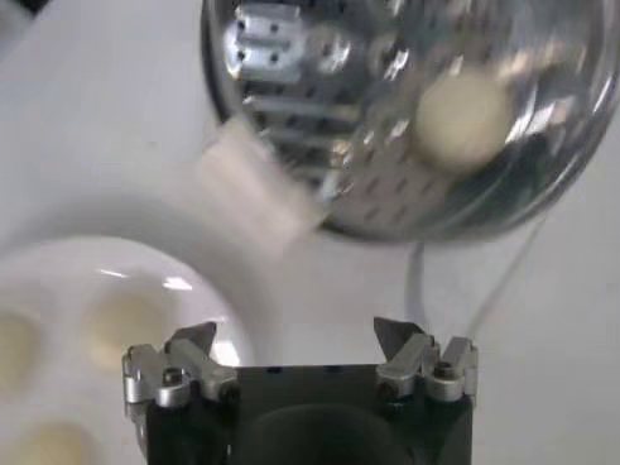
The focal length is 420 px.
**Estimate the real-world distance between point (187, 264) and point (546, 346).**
approx. 484 mm

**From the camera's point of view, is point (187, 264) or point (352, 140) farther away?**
point (187, 264)

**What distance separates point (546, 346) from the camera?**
approx. 573 mm

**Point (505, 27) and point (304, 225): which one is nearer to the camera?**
point (304, 225)

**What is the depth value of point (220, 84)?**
approx. 302 mm

